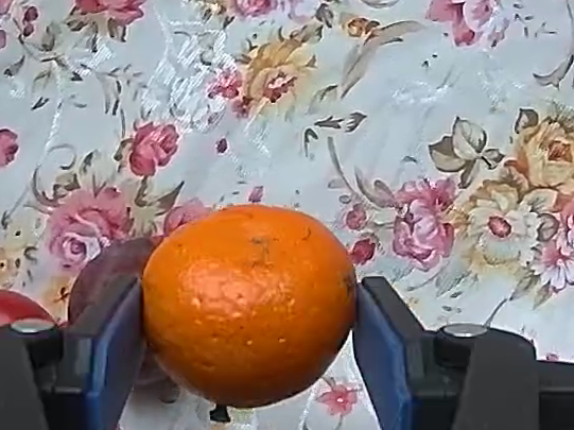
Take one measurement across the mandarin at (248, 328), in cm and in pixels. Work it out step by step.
Physical span ≈ 3.5 cm
Opposite edges: (248, 204), (248, 409)
Span in pixels = 409 − 204 = 205 px
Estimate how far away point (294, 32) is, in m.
0.247
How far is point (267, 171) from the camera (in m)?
0.237
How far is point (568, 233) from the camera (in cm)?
22.6
